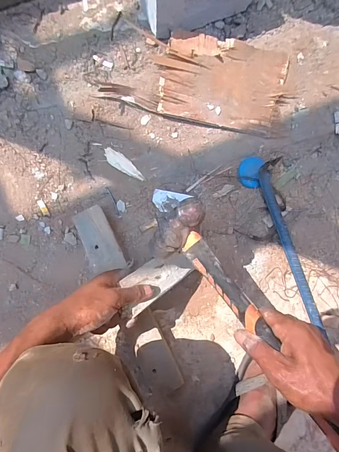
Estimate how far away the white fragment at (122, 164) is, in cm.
50.7
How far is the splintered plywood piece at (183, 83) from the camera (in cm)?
50.6
